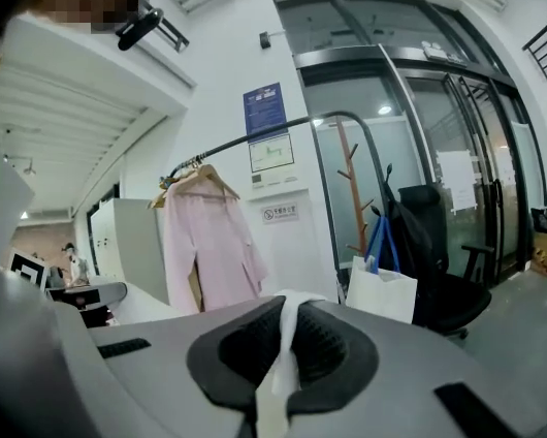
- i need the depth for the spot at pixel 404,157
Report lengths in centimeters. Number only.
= 102.9
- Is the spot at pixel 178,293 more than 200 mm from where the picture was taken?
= yes
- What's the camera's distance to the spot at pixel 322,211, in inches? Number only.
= 36.5
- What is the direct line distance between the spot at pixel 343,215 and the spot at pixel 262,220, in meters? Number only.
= 0.675
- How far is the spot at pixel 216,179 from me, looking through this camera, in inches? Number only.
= 29.7
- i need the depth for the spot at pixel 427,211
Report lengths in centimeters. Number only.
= 82.2
